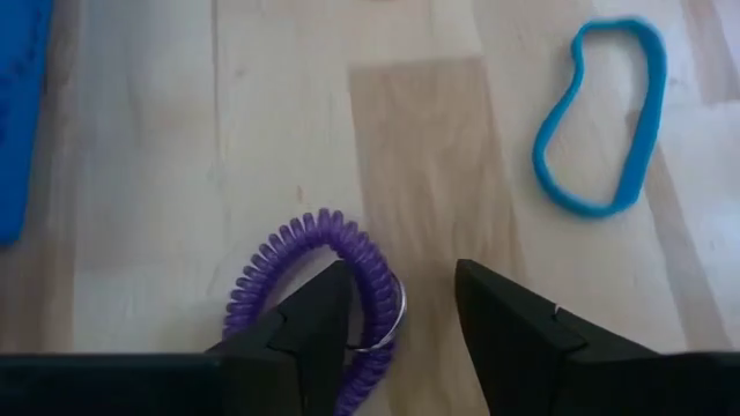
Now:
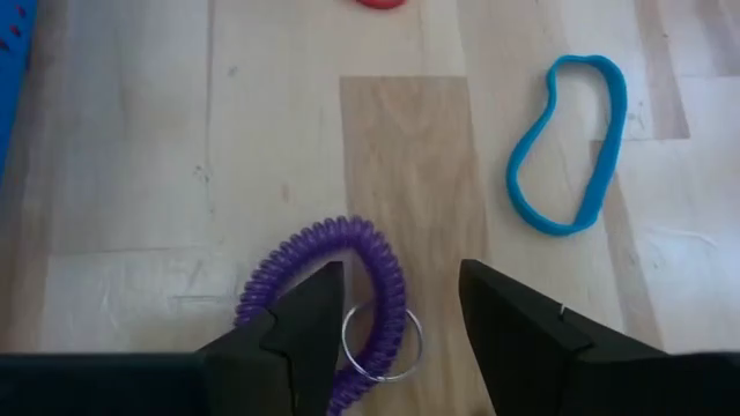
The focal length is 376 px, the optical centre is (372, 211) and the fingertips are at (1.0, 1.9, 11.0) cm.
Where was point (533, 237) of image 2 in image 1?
[568, 221]
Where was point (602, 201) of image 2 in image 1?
[644, 177]
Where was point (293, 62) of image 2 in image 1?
[298, 58]
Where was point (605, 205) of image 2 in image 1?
[647, 181]
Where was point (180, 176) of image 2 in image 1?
[194, 180]
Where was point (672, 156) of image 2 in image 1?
[724, 122]
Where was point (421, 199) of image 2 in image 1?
[441, 189]
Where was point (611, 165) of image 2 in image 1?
[651, 137]
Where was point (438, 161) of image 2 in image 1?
[457, 148]
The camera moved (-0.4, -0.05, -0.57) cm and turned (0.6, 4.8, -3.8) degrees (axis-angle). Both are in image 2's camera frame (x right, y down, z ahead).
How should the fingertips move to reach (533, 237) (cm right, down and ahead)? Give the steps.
In image 1: (568, 221)
Lens distortion: small
Without the rotation = (568, 221) rotated by (-0.6, -4.8, 3.8) degrees = (528, 236)
Disparity in x = 528 - 533 = -5 px, too small to triangulate
Depth ≈ 12.6 cm
Right of the camera = (x - centre x) * depth / focal length = (533 - 372) * 12.6 / 376 = 5.4 cm
Down from the camera = (y - centre y) * depth / focal length = (237 - 211) * 12.6 / 376 = 0.9 cm
Offset = (right, down, depth) - fingertips = (5.4, 0.9, 12.6) - (1.0, 1.9, 11.0) = (4.4, -1.0, 1.6) cm
Would closing now pinch that exact spot? no
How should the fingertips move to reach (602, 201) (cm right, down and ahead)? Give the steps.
In image 1: (644, 177)
Lens distortion: small
Without the rotation = (644, 177) rotated by (-0.6, -4.8, 3.8) degrees = (600, 199)
Disparity in x = 600 - 602 = -2 px, too small to triangulate
Depth ≈ 12.9 cm
Right of the camera = (x - centre x) * depth / focal length = (602 - 372) * 12.9 / 376 = 7.9 cm
Down from the camera = (y - centre y) * depth / focal length = (201 - 211) * 12.9 / 376 = -0.3 cm
Offset = (right, down, depth) - fingertips = (7.9, -0.3, 12.9) - (1.0, 1.9, 11.0) = (6.9, -2.2, 1.9) cm
Would closing now pinch that exact spot? no
